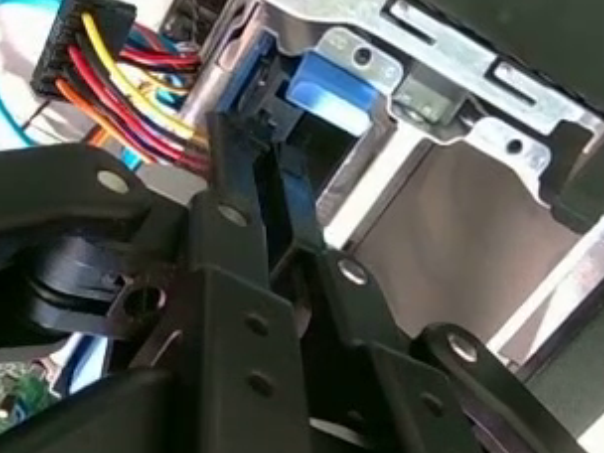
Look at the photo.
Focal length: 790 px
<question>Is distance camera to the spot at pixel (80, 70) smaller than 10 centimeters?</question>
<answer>no</answer>
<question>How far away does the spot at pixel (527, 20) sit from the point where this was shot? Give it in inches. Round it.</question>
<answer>5 inches</answer>
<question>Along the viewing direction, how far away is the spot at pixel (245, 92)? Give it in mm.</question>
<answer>166 millimeters</answer>
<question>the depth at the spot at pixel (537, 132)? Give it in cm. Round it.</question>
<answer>16 centimeters</answer>
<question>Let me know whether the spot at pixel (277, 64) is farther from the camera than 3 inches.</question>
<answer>yes</answer>
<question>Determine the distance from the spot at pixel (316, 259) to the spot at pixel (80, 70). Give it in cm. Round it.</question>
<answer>7 centimeters</answer>
